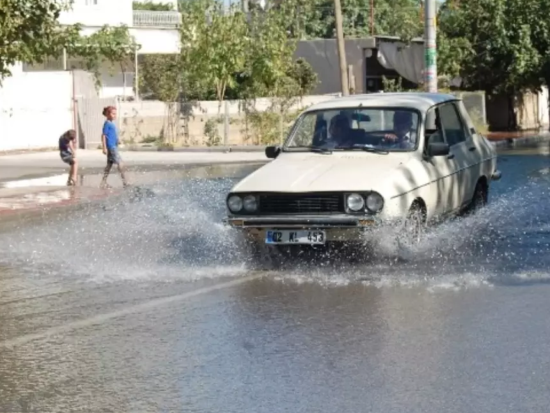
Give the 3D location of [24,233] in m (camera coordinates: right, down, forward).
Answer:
(-3.48, 0.37, 16.01)

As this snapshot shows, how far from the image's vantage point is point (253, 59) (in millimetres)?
42970

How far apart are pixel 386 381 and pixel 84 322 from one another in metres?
3.07

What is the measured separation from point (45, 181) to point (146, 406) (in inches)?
712

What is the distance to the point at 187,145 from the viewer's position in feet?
121

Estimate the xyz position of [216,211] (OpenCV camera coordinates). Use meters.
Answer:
(-0.83, 0.07, 16.40)

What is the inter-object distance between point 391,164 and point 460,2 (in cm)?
3742

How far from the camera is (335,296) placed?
9.80m

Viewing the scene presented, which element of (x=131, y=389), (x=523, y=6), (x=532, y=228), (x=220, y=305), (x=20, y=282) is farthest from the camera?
(x=523, y=6)

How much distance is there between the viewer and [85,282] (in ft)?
36.3

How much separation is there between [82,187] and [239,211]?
1150 centimetres

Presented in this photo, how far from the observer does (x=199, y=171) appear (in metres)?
27.0

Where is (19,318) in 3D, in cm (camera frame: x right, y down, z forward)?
(-207, 91, 936)

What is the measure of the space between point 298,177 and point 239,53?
1148 inches

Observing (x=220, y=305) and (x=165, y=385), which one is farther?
(x=220, y=305)

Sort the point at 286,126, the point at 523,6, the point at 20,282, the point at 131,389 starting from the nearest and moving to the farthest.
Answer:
the point at 131,389
the point at 20,282
the point at 286,126
the point at 523,6

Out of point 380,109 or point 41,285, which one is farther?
point 380,109

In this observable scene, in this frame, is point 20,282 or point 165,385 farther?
point 20,282

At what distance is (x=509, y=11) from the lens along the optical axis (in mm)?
46245

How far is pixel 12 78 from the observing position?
32.3m

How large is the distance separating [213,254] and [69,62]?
43.8 m

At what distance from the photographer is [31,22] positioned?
20064 millimetres

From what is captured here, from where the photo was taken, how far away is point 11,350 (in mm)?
8120
